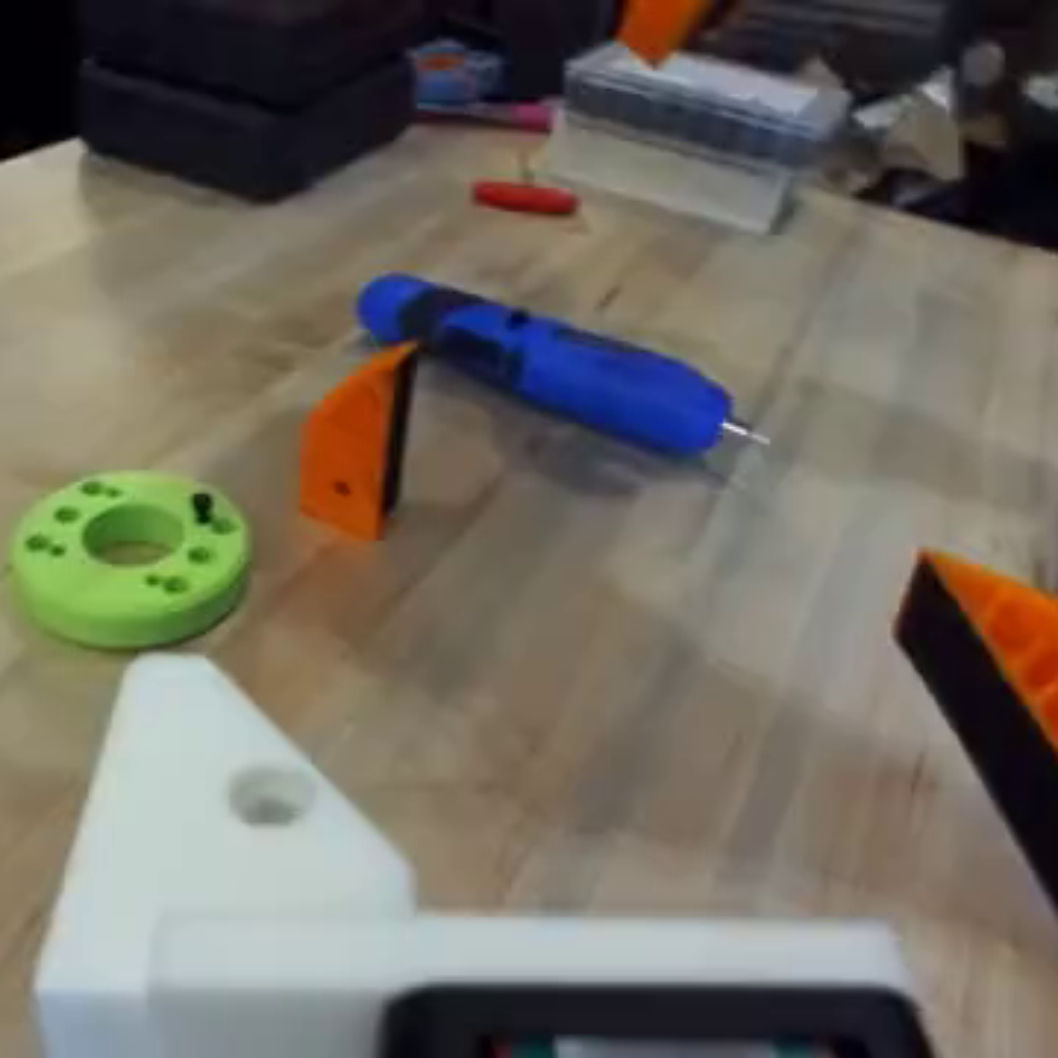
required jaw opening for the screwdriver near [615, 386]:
4 cm
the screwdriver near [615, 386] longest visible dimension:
23 cm
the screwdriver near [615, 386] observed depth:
52 cm
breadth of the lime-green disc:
9 cm
